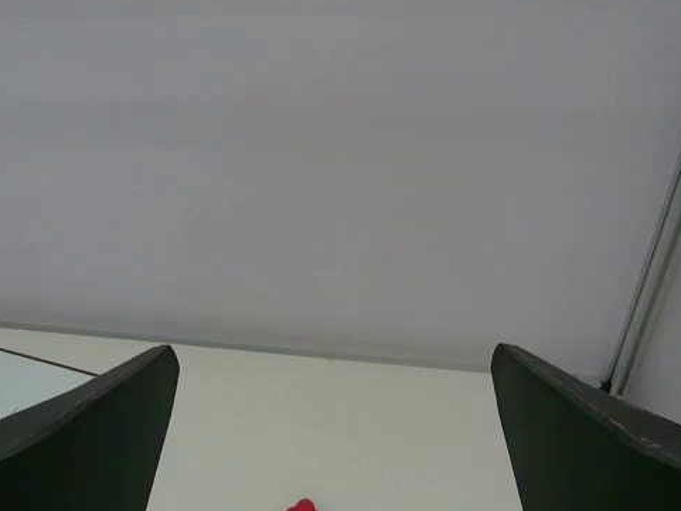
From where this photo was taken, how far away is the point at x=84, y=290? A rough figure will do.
Around 37in.
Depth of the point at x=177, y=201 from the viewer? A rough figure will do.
Depth: 32in.
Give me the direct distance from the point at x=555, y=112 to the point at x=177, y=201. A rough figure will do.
Around 21in, point to point.
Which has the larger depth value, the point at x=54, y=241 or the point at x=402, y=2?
The point at x=54, y=241, I'd say.
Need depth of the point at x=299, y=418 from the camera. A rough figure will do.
Close to 31in.
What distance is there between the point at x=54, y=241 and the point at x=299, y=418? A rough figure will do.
Roughly 20in.
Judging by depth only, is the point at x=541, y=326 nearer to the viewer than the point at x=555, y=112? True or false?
false
